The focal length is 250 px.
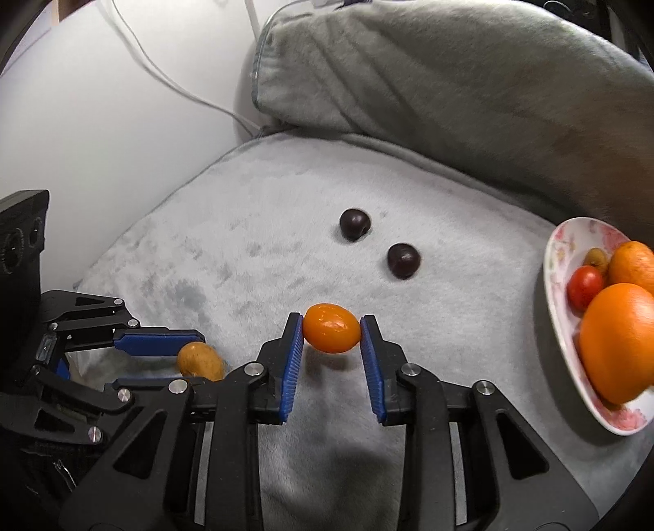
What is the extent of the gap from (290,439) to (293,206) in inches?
7.84

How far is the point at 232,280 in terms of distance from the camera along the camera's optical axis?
190mm

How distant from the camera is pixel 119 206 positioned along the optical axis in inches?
10.65

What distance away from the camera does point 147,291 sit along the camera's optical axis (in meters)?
0.195

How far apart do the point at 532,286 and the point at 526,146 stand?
11.7 centimetres

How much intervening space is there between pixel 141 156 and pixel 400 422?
0.409 metres

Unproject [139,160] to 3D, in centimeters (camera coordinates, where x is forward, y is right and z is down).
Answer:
(26.9, -27.4, -14.1)

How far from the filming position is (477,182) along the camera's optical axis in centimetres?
21.8

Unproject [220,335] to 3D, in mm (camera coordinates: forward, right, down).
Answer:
(156, -74, 54)

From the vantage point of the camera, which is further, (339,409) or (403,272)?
(403,272)

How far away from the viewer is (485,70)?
0.426 ft

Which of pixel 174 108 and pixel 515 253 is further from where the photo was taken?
pixel 174 108

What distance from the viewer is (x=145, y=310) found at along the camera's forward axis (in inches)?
7.09

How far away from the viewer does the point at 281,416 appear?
6.4 centimetres

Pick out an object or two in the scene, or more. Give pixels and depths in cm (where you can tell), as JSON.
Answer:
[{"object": "floral plate", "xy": [557, 262]}, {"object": "glossy orange fruit", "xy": [332, 328], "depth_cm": 11.0}]

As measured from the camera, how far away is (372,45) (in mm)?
186

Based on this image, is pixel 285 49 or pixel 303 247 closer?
pixel 303 247

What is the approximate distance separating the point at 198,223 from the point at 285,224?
0.111m
